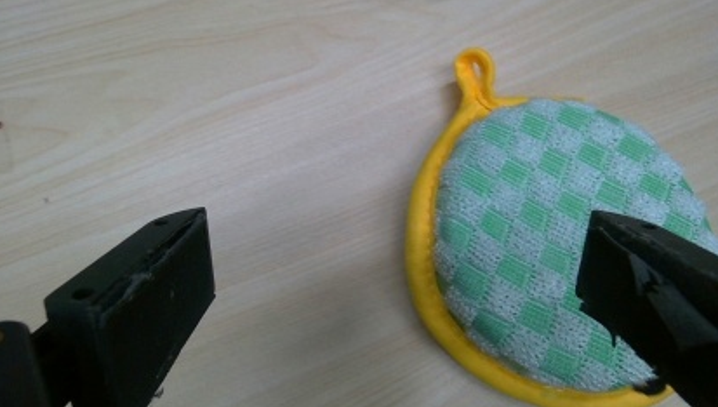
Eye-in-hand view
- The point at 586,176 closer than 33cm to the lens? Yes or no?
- Yes
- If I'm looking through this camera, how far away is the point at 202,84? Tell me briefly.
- I'd say 17.1cm.
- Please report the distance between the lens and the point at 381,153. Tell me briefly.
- About 16.7cm from the camera.
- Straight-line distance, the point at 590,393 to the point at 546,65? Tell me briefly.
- ~14.7cm
